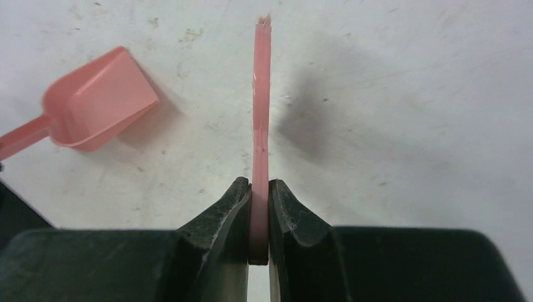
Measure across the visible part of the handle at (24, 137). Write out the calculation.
True span ≈ 2.5 cm
Edges: (19, 127), (29, 146)
Apparent span = √((29 - 19)² + (146 - 127)²) = 21 px
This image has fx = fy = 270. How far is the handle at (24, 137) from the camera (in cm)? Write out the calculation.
Depth = focal length × true span / apparent span = 270 × 2.5 / 21 = 32.1 cm
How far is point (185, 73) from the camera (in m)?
0.363
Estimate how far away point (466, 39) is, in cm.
26.0
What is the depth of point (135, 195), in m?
0.377
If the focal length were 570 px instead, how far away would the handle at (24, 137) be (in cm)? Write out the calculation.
Depth = focal length × true span / apparent span = 570 × 2.5 / 21 = 67.9 cm
